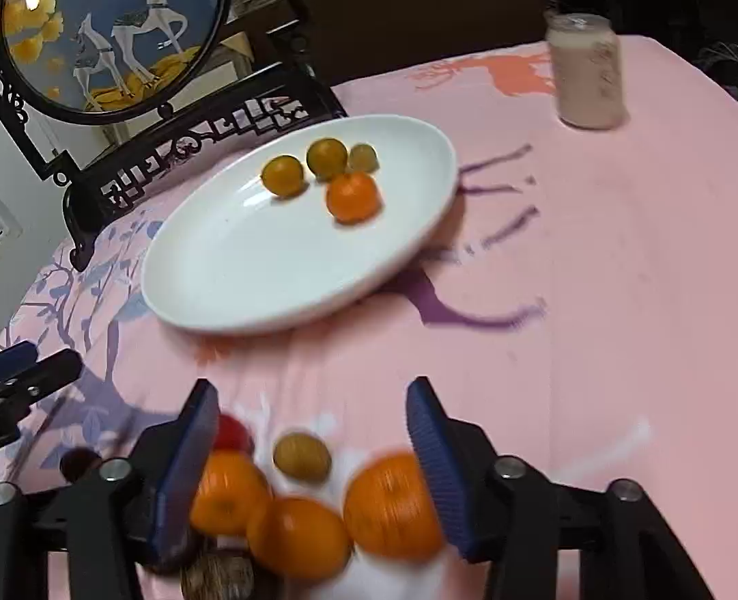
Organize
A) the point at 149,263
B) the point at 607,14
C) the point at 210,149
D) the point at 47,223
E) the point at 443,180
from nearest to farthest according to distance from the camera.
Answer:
the point at 443,180
the point at 149,263
the point at 210,149
the point at 607,14
the point at 47,223

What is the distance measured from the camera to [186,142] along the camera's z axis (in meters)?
0.456

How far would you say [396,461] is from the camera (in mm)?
146

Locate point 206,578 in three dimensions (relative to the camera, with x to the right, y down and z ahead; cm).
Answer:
(-6.0, 11.3, 13.2)

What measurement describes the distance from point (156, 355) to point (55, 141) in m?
1.323

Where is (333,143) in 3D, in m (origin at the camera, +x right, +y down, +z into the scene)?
(-0.028, -0.131, 0.335)

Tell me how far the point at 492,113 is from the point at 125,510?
15.92 inches

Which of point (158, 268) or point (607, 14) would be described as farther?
point (607, 14)

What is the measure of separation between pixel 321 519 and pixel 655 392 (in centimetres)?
14.9

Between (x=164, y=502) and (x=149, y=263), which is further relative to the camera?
(x=149, y=263)

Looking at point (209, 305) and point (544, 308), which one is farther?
point (209, 305)

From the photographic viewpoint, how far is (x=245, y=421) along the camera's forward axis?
21.4cm

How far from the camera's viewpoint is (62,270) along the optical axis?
17.95 inches

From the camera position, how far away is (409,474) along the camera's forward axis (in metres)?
0.140

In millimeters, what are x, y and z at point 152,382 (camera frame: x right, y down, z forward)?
(-146, 58, 256)

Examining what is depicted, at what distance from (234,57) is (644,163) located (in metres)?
1.152

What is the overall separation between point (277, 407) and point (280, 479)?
0.042 meters

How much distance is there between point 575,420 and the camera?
0.524 ft

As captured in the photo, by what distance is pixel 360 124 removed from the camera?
0.363 m

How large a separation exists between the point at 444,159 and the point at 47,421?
0.360m

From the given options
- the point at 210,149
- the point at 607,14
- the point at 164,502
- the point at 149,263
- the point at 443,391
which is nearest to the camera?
the point at 164,502

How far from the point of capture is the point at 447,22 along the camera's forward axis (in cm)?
88.3

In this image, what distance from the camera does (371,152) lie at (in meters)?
0.333
